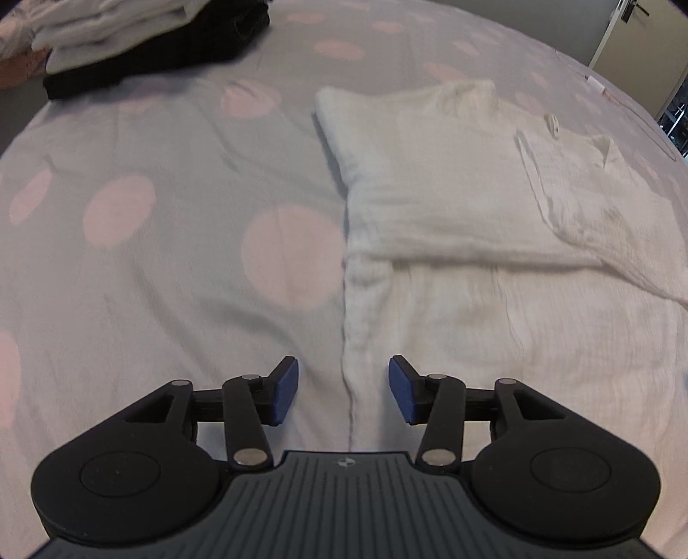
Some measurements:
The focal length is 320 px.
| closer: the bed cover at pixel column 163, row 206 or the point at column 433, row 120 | bed cover at pixel column 163, row 206 |
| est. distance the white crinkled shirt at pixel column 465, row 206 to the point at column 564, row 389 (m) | 0.15 |
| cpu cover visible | NO |
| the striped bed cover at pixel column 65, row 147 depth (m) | striped bed cover not visible |
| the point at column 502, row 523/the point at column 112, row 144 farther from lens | point at column 112, row 144 |
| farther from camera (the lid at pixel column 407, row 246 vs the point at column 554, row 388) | not visible |
